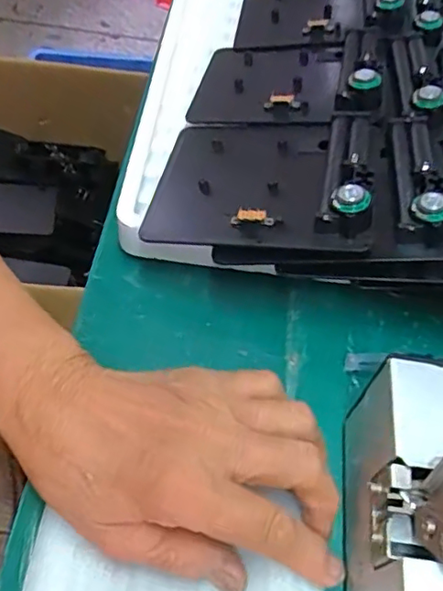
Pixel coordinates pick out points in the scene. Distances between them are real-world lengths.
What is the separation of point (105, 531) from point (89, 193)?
0.766 meters

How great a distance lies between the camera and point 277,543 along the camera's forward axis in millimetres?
245

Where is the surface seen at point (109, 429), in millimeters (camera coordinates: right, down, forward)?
(-50, 60, 253)

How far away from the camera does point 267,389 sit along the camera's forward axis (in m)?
0.286

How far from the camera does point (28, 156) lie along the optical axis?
3.016 feet

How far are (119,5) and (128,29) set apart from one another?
4.53 inches

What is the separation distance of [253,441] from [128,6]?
194.2 centimetres

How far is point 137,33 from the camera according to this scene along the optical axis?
5.917 feet

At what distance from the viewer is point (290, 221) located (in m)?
0.323

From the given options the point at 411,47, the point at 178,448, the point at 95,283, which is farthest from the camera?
the point at 411,47

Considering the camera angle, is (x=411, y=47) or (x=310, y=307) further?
(x=411, y=47)

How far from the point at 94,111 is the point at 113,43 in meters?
0.978

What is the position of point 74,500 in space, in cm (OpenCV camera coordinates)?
(-6.5, 9.0, 24.8)

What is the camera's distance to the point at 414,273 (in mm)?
318

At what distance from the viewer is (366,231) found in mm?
316

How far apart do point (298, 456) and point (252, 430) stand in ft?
0.079

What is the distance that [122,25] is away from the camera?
5.981ft

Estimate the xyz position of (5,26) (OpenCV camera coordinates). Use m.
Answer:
(-0.675, -0.836, 1.777)

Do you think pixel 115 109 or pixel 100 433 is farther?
pixel 115 109

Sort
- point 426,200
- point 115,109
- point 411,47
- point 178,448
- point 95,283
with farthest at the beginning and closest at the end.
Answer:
point 115,109, point 411,47, point 95,283, point 426,200, point 178,448

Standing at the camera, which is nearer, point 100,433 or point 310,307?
point 100,433

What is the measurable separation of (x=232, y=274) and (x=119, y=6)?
1.786m

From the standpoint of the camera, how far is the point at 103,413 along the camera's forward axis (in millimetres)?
258
